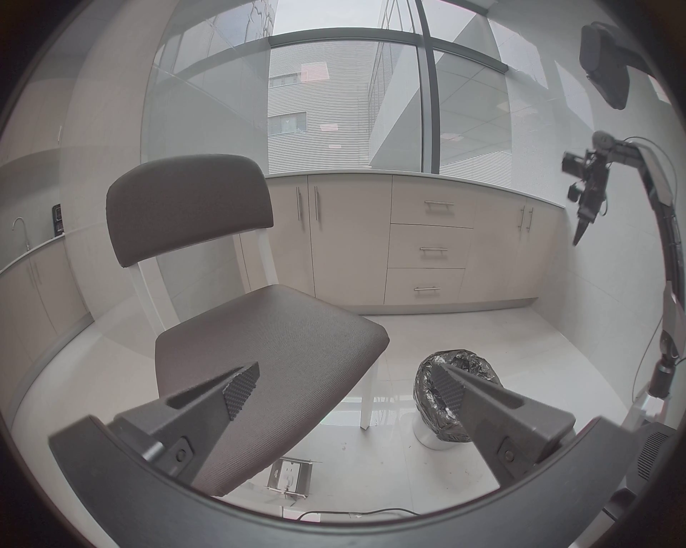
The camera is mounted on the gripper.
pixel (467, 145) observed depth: 102.0 centimetres.
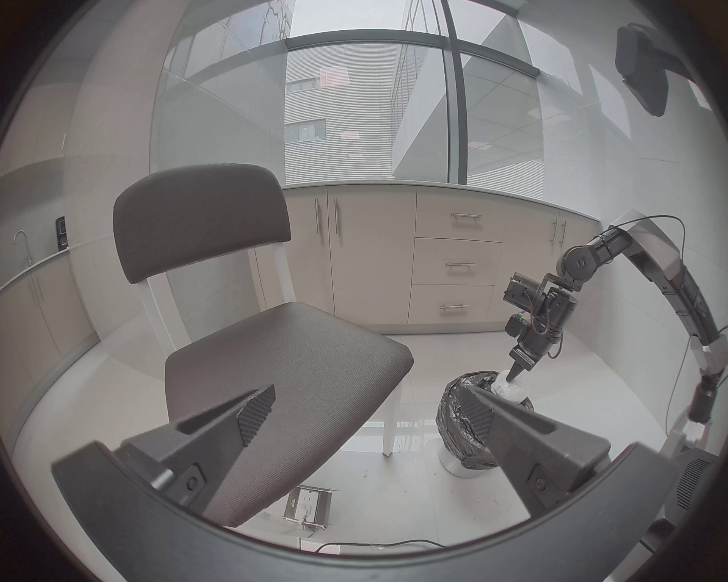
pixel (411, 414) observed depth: 64.1 centimetres.
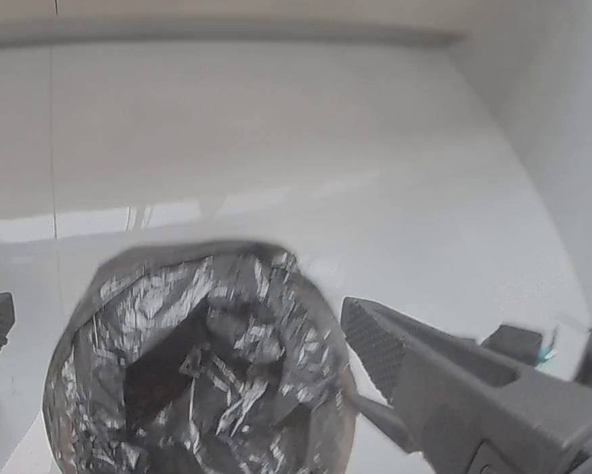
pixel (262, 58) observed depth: 75.5 centimetres.
